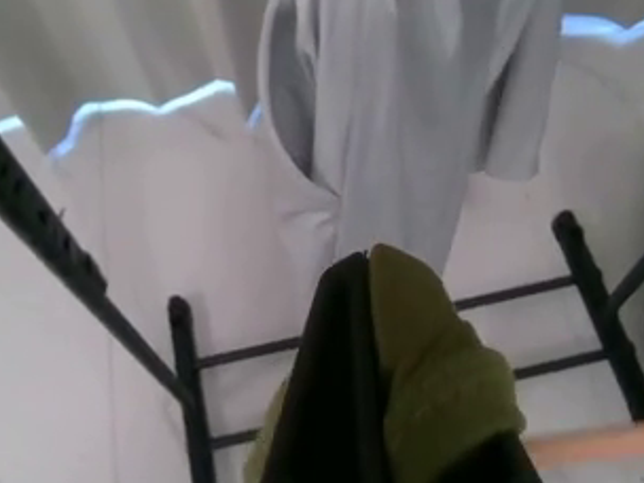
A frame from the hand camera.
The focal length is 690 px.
Question: In three-dimensional space, how far apart are point 113,371 and point 215,272?
Answer: 0.26 m

Question: How far is point 113,371 from where the picture was taken?
Answer: 1.22 m

Question: In three-dimensional space, how far apart are point 30,151 and point 640,100?
Answer: 1.28 m

